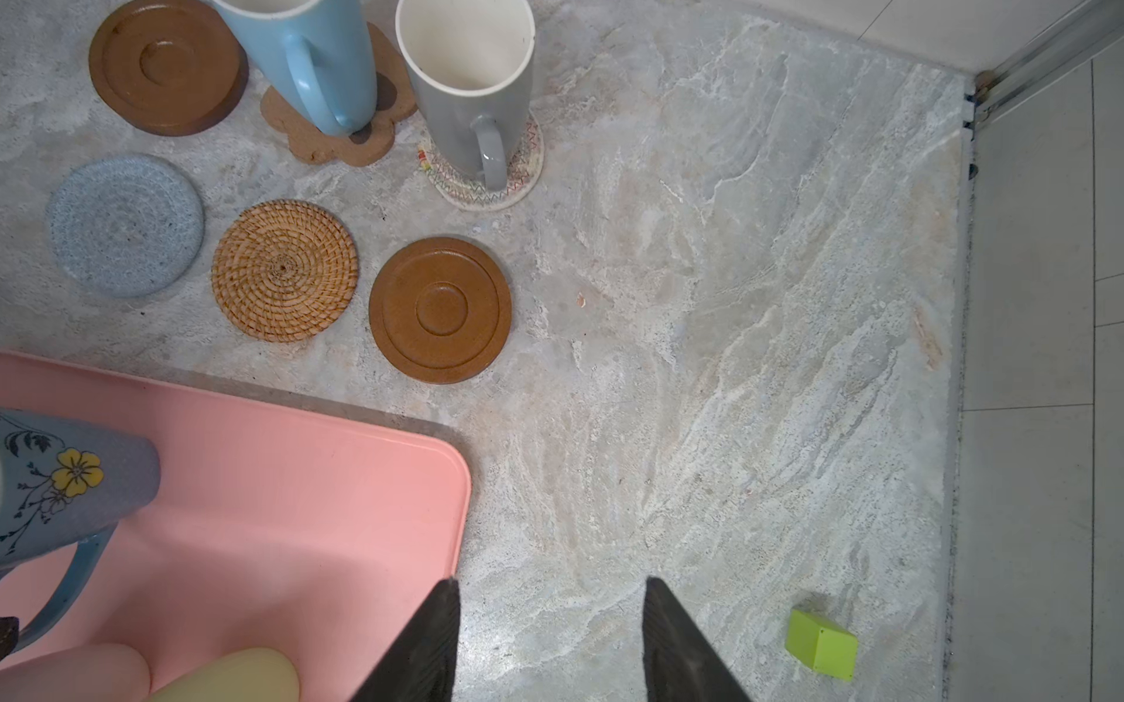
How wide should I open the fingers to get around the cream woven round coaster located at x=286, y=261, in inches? Approx. 4.2 inches.
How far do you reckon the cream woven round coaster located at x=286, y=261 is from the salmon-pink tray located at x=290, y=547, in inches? Approx. 7.9 inches.
